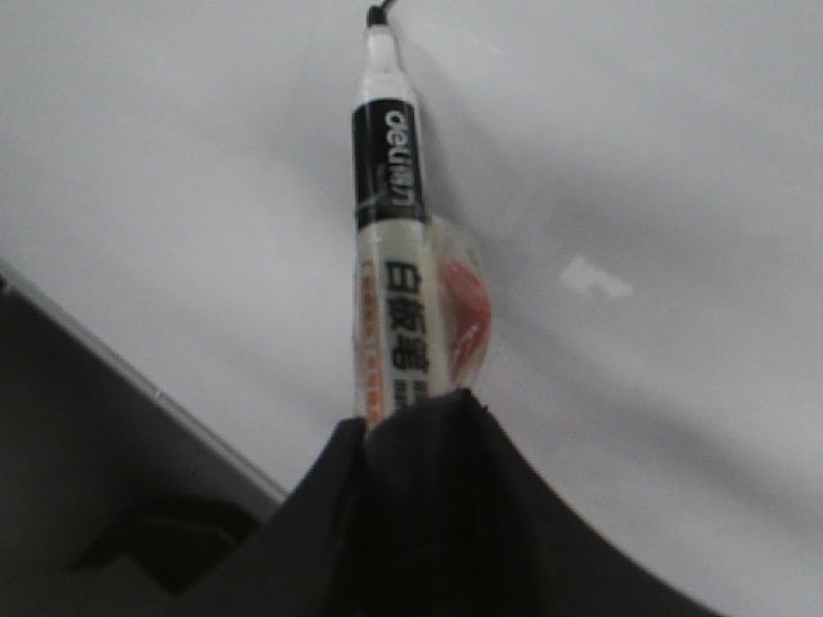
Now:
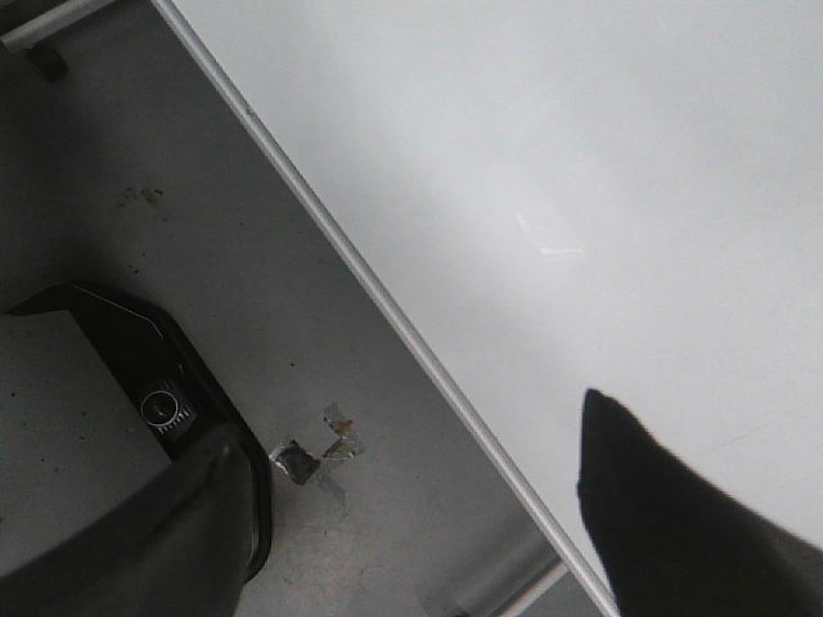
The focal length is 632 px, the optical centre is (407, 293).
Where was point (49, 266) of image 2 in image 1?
[105, 501]
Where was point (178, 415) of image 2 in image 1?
out of view
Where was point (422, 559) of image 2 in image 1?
out of view
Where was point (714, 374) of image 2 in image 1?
out of view
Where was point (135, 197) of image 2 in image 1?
hidden
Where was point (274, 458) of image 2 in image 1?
out of view
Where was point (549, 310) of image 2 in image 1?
out of view
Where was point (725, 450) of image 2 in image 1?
out of view
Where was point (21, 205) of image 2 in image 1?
[63, 446]
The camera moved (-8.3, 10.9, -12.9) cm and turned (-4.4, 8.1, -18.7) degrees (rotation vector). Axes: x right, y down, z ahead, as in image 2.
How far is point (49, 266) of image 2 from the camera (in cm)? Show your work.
Same point in image 1: (105, 501)
Lens distortion: small
Corrected for the turn = (105, 501) rotated by (4.4, -8.1, 18.7) degrees = (-54, 336)
Parallax in x = -54 - 49 = -103 px
Pixels from centre = -54 - 407 = -461 px
Depth = (focal length * move right - pixels from centre * move ahead) / parallax = (632 * (-8.3) - (-461) * (-12.9)) / (-103) = (-5245.6 - 5946.9) / (-103) = -11192.5 / (-103) = 108.7 cm
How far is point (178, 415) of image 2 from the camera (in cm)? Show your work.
Same point in image 1: out of view, so can't triangulate
Depth: about 89.4 cm
